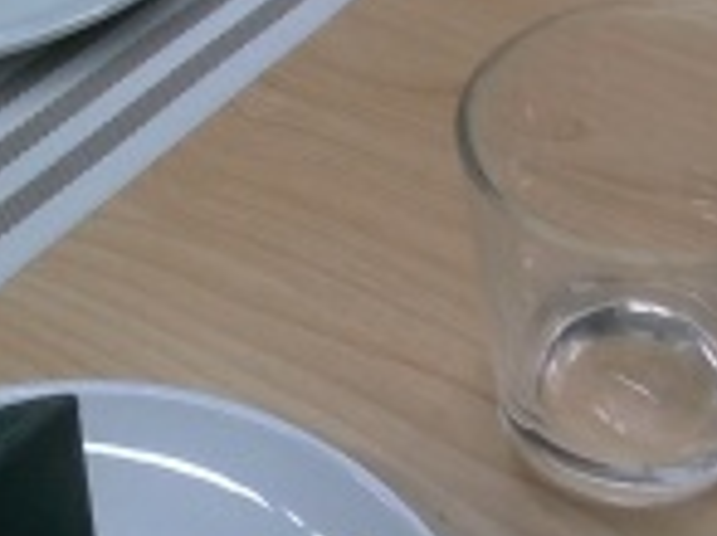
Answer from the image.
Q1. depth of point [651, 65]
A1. 0.217 m

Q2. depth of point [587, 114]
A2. 0.222 m

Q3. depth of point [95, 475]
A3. 0.235 m

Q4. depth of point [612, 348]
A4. 0.184 m

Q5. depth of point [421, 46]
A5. 0.354 m

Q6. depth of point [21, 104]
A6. 0.357 m

